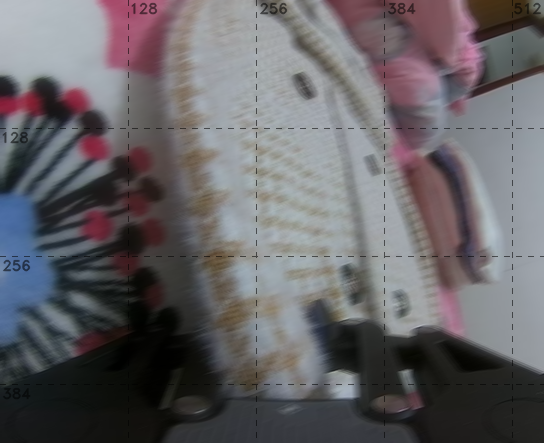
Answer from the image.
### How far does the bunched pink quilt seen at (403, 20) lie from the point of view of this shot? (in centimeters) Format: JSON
{"answer_cm": 65.2}

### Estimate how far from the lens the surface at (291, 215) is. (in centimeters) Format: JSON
{"answer_cm": 17.4}

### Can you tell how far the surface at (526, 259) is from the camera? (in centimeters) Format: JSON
{"answer_cm": 128.9}

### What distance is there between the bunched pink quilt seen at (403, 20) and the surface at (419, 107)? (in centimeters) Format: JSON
{"answer_cm": 27.2}

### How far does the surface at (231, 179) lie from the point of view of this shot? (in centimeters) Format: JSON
{"answer_cm": 10.3}

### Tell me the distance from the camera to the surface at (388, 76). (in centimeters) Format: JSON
{"answer_cm": 75.9}

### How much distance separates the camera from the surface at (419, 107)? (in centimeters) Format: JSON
{"answer_cm": 84.8}

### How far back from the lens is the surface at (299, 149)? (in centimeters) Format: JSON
{"answer_cm": 21.2}

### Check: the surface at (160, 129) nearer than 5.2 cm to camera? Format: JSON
{"answer": false}

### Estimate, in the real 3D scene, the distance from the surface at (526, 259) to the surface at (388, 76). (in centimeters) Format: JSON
{"answer_cm": 120.6}

